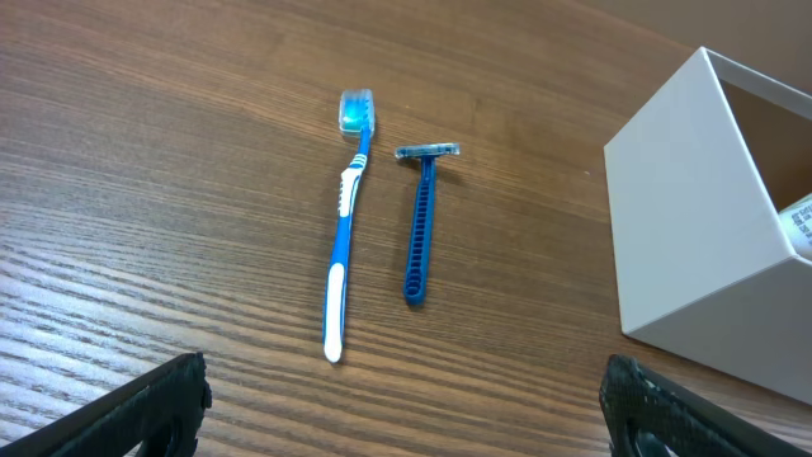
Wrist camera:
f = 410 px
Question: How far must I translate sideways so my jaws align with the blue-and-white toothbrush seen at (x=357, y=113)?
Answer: left 0.034 m

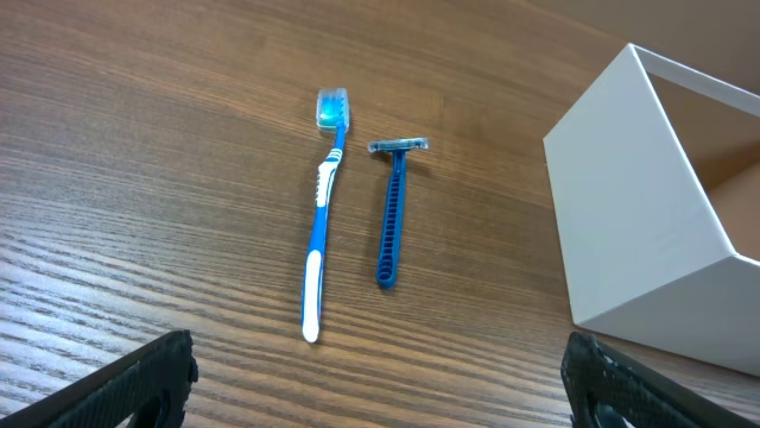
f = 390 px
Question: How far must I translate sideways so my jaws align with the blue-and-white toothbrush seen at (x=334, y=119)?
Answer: left 0.034 m

